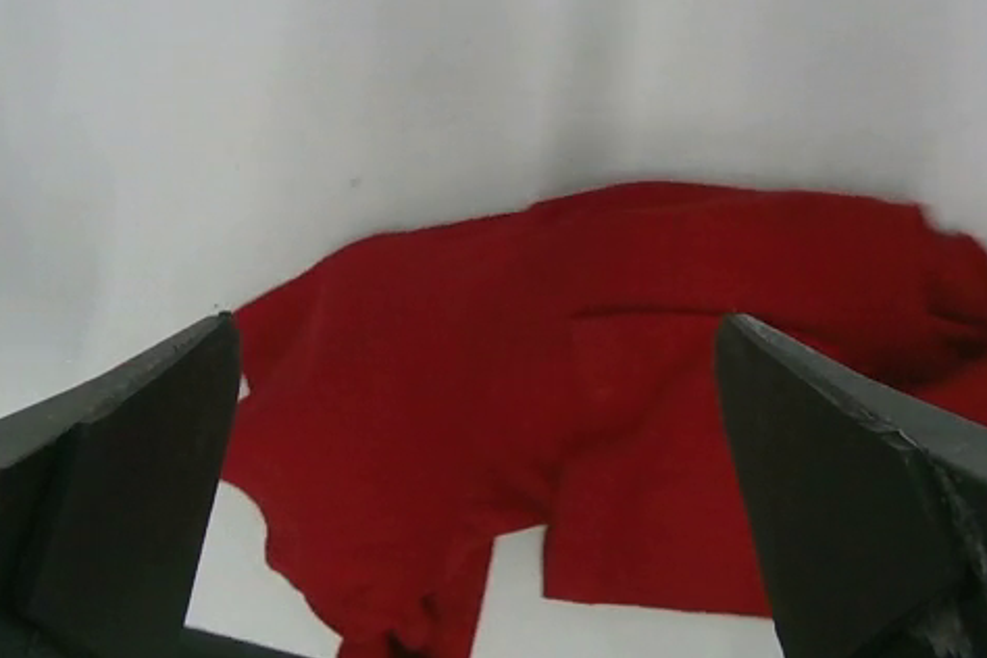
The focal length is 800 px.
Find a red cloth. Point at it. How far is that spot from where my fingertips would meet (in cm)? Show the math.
Where the fingertips would meet: pixel (465, 308), depth ≈ 14.9 cm
Red cloth: pixel (465, 384), depth ≈ 37.9 cm
Ahead = object depth - fingertip depth = 37.9 - 14.9 = 23.0 cm
Right of the fingertips ≈ -0.2 cm
Down from the fingertips ≈ 6.2 cm
Distance = √(ahead² + right² + down²) = √(23.0² + (-0.2)² + 6.2²) = 23.8 cm
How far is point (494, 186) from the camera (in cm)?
39.8
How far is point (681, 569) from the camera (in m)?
0.364
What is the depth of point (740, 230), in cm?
35.0
